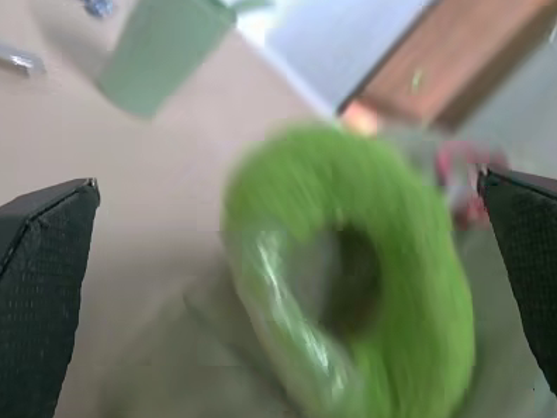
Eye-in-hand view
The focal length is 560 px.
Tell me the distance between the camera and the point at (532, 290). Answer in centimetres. around 9.0 cm
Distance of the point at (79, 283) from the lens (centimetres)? around 9.1 cm
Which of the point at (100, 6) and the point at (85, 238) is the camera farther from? the point at (100, 6)
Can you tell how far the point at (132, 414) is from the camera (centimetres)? around 18.2 cm
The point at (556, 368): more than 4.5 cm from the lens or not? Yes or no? yes
